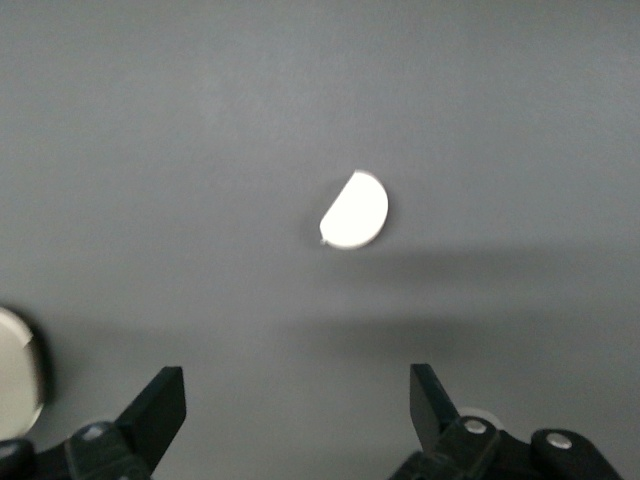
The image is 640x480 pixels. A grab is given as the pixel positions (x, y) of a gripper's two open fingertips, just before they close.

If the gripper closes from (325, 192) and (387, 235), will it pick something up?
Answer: Yes

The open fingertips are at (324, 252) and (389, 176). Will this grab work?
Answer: Yes

